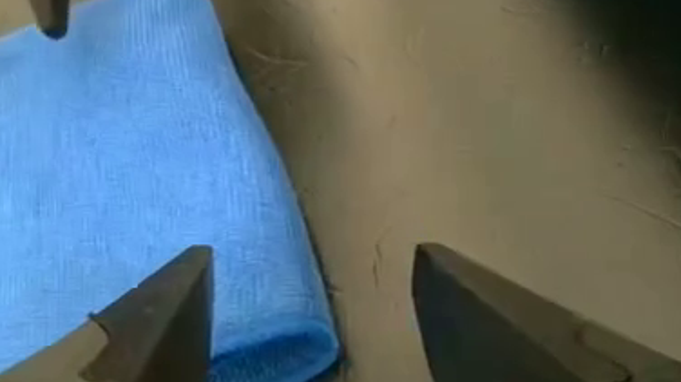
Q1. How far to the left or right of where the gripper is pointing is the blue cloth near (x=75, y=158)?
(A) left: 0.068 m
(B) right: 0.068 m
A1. A

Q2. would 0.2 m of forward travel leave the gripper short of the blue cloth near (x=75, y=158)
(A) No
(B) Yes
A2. A

